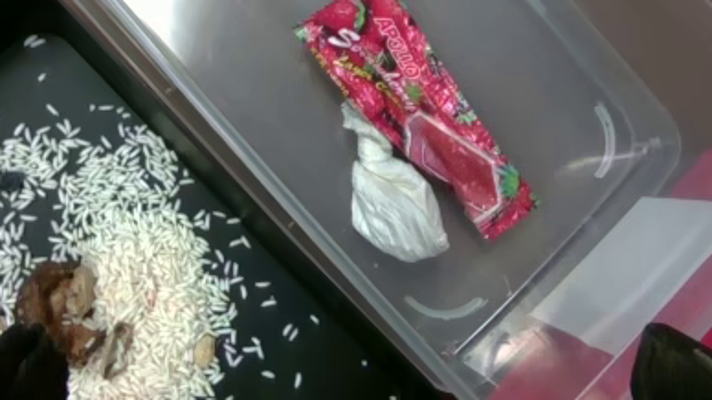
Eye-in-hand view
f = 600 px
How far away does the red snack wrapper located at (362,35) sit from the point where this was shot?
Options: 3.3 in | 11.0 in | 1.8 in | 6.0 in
11.0 in
